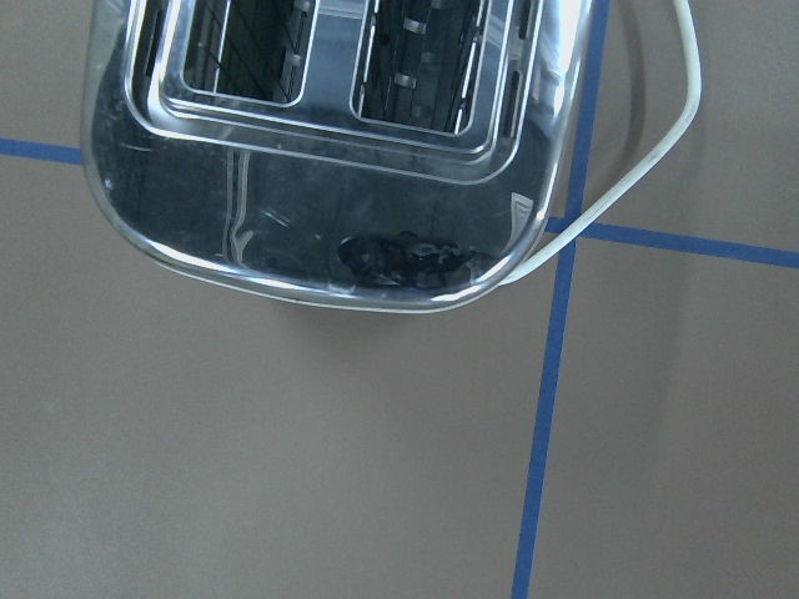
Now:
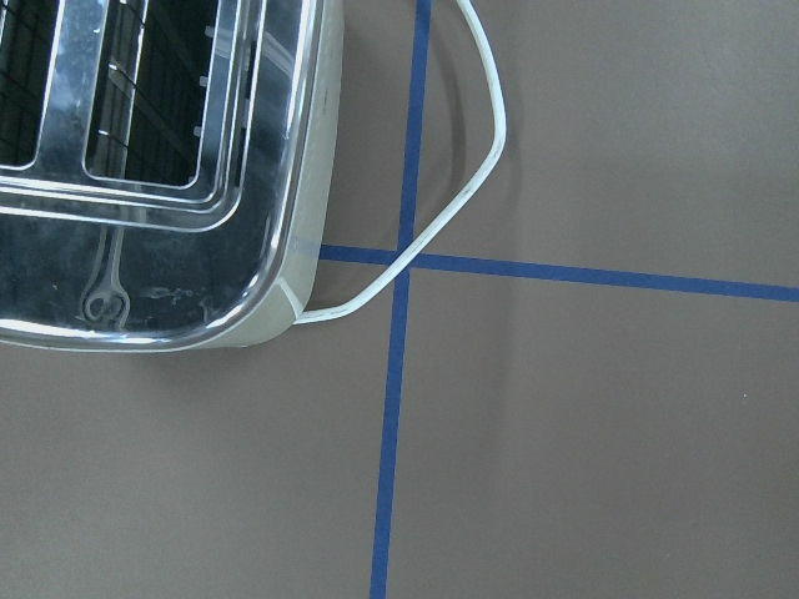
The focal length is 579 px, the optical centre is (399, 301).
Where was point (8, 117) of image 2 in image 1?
[232, 54]
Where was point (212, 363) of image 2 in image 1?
[367, 324]
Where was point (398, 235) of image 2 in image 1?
[566, 202]
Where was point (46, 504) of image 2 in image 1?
[199, 454]
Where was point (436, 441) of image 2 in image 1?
[593, 420]
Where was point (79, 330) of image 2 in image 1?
[339, 284]
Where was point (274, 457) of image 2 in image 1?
[424, 424]
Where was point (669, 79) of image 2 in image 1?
out of view
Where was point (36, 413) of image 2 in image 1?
[192, 363]
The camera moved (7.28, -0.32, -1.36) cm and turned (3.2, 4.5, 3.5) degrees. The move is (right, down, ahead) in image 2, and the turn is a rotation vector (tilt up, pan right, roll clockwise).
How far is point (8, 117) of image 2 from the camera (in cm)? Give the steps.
Same point in image 1: (232, 54)
Lens distortion: small
With the camera's turn undone = (232, 54) rotated by (-3.2, -4.5, -3.5) degrees = (172, 97)
Disparity in x = 172 - 8 = 164 px
Pixels from centre = 172 - 399 = -227 px
Depth = (focal length · move right - pixels from centre · move ahead) / disparity = (579 · 7.28 - (-227) · (-1.36)) / 164 = (4215.12 - 308.72) / 164 = 3906.4 / 164 = 23.8 cm
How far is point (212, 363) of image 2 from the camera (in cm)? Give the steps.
Same point in image 1: (367, 324)
Lens distortion: small
With the camera's turn undone = (367, 324) rotated by (-3.2, -4.5, -3.5) degrees = (323, 360)
Disparity in x = 323 - 212 = 111 px
Pixels from centre = 323 - 399 = -76 px
Depth = (focal length · move right - pixels from centre · move ahead) / disparity = (579 · 7.28 - (-76) · (-1.36)) / 111 = (4215.12 - 103.36) / 111 = 4111.76 / 111 = 37.0 cm
